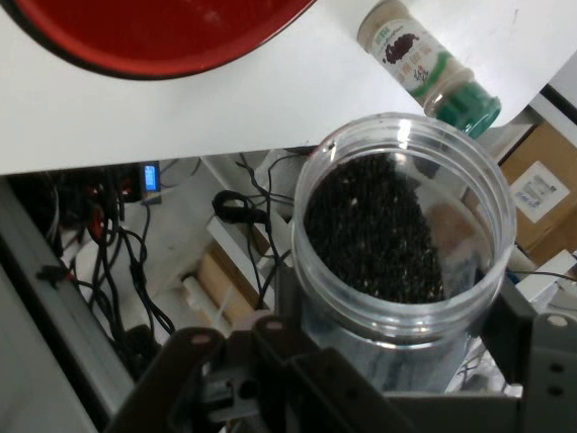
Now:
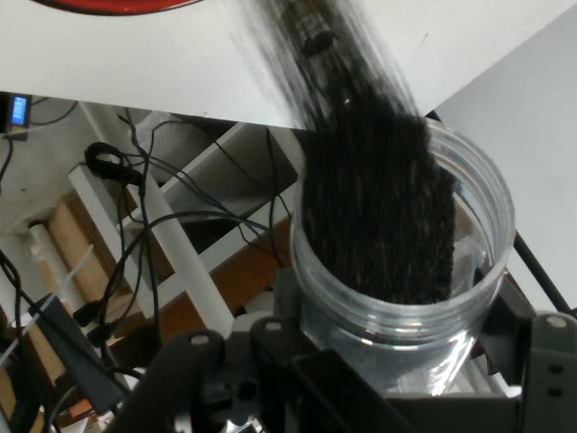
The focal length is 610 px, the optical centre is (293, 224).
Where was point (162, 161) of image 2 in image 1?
[283, 196]
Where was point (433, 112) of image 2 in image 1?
[550, 86]
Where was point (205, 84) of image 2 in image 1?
[300, 114]
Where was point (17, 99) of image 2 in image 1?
[147, 168]
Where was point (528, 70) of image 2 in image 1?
out of view
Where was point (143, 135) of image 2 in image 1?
[264, 175]
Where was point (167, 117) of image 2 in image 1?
[283, 154]
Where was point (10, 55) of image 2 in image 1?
[123, 129]
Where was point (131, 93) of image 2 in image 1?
[234, 139]
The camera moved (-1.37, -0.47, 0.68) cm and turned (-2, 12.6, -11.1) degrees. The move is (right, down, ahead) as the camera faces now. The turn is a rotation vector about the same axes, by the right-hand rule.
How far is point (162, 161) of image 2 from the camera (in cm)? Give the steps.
Same point in image 1: (283, 196)
Lens distortion: small
Corrected for the turn = (283, 196) rotated by (2, -12.6, 11.1) degrees = (155, 159)
Disparity in x = 155 - 162 = -7 px, too small to triangulate
Estimated depth ~ 158.8 cm
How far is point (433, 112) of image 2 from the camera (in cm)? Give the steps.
Same point in image 1: (550, 86)
Lens distortion: small
Corrected for the turn = (550, 86) rotated by (2, -12.6, 11.1) degrees = (427, 110)
Disparity in x = 427 - 433 = -6 px, too small to triangulate
Estimated depth ~ 99.1 cm
